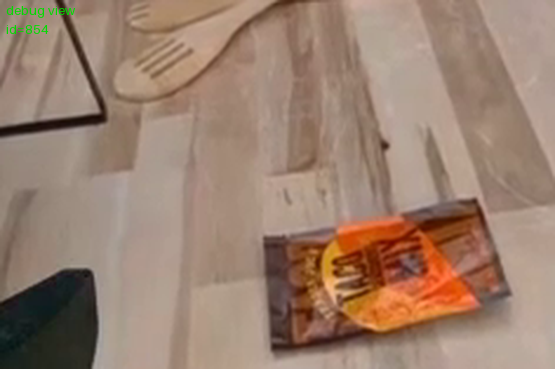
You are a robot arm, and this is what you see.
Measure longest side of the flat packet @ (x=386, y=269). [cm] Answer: 12
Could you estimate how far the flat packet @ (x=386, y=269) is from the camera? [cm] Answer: 41
